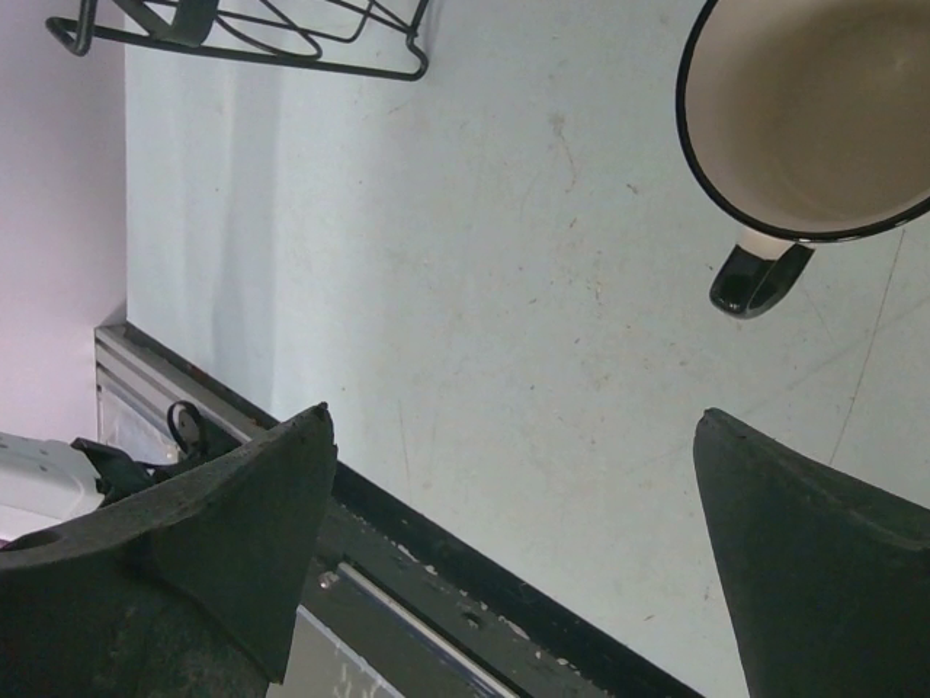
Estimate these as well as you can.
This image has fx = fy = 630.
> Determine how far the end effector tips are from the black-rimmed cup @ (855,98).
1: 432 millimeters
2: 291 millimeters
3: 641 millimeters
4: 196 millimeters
4
